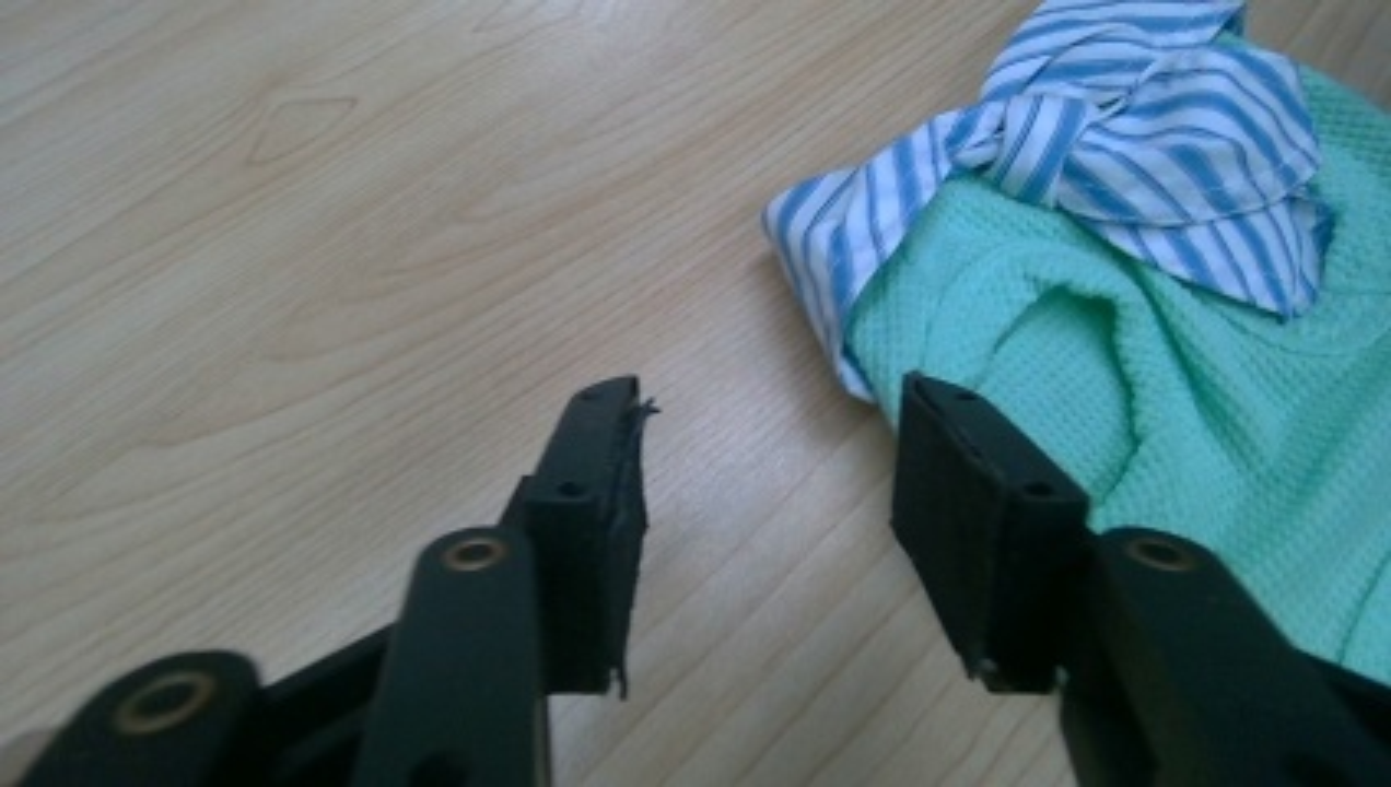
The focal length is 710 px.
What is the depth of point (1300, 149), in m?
0.154
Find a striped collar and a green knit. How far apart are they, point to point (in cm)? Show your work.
Striped collar: at (1133, 139), depth: about 15.2 cm
Green knit: at (1133, 395), depth: about 14.9 cm
Offset in the image plane: about 5.5 cm
Depth offset = 15.2 - 14.9 = 0.3 cm
Total distance = sqrt(offset in the image plane^2 + depth offset^2) = sqrt(5.5^2 + 0.3^2) = 5.5 cm
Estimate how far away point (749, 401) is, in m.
0.156
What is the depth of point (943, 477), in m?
0.086
